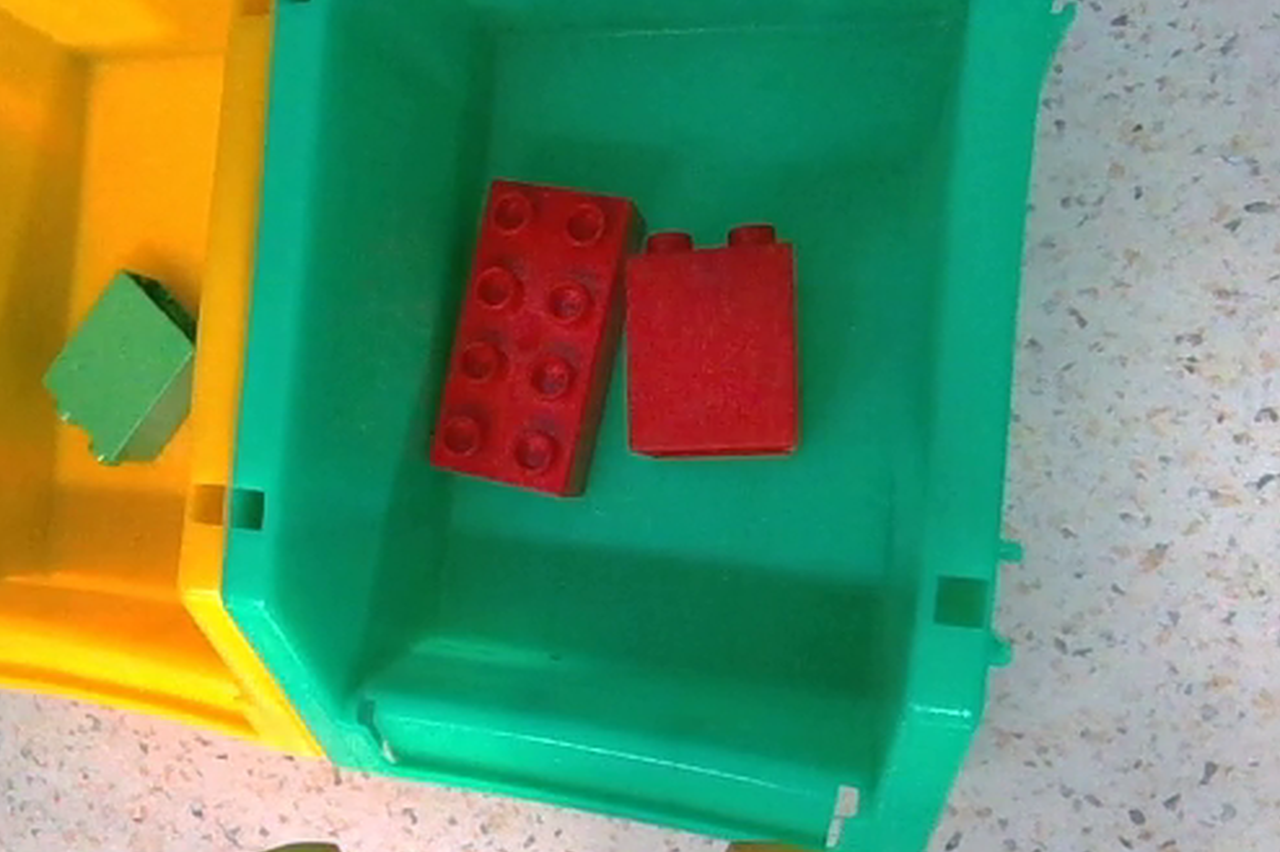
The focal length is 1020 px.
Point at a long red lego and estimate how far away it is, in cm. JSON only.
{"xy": [540, 327], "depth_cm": 21.5}
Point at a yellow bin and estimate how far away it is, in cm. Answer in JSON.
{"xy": [22, 86], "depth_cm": 25.8}
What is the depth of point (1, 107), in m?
0.25
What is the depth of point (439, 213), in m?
0.22
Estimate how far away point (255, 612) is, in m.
0.17
